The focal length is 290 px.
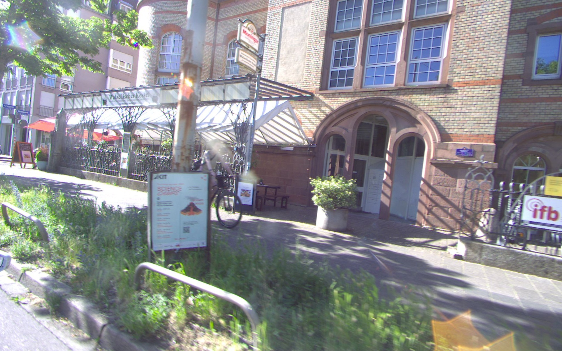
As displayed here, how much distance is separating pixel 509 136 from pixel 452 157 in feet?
9.22

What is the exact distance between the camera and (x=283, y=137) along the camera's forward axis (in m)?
11.6

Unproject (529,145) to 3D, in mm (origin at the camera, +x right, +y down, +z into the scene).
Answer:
(8257, -1216, 9639)

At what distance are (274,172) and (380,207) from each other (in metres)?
4.51

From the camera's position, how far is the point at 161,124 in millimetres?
10335

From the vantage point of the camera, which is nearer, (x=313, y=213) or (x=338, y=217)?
(x=338, y=217)

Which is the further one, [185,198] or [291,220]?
[291,220]

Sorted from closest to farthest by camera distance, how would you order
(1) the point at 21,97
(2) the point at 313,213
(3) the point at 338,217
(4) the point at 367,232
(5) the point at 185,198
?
(5) the point at 185,198
(3) the point at 338,217
(4) the point at 367,232
(2) the point at 313,213
(1) the point at 21,97

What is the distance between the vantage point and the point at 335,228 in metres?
6.72

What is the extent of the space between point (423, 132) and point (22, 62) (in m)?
11.8

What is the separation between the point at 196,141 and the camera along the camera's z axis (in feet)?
11.2

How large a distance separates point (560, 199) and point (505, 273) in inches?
56.8

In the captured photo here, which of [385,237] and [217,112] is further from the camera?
[217,112]

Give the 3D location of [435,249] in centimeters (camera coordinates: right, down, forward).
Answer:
(318, 132, 598)

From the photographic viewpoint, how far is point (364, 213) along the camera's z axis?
38.2 feet

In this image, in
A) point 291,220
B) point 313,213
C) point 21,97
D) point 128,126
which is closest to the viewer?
point 291,220

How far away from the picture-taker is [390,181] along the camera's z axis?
995cm

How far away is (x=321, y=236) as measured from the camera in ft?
20.0

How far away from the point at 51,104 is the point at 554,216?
3645 centimetres

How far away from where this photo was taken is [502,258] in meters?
5.05

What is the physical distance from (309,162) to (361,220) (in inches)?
126

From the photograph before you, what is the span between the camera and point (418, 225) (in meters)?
9.46

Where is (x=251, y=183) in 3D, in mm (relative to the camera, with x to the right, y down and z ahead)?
(-860, 1, 8104)
